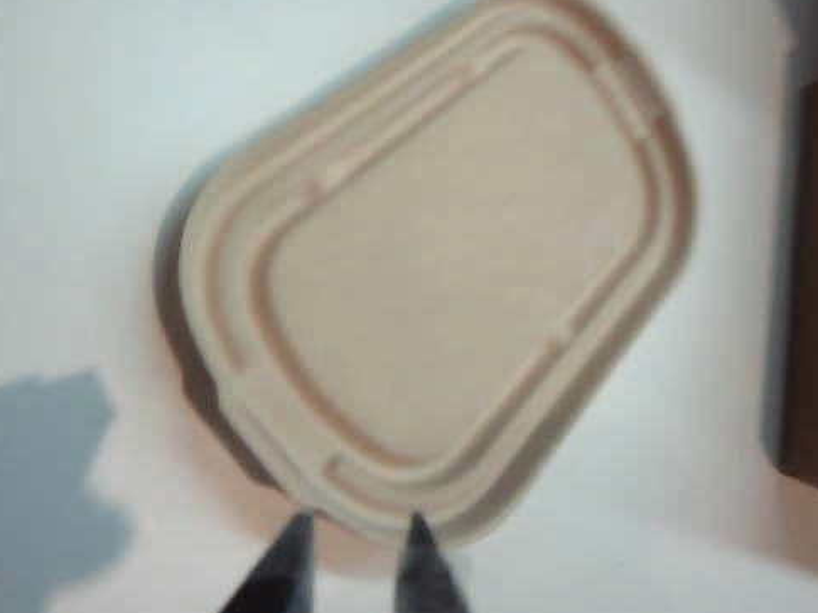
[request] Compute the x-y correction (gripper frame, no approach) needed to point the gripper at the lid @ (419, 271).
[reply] right by 3 millimetres, down by 42 millimetres
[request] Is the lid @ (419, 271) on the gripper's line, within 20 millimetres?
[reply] no
